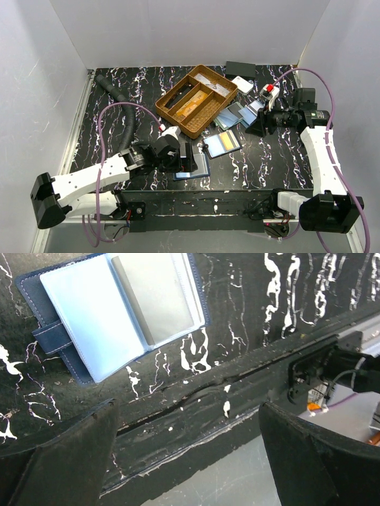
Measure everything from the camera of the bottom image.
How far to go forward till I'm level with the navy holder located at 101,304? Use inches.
3.7

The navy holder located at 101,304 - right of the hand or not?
no

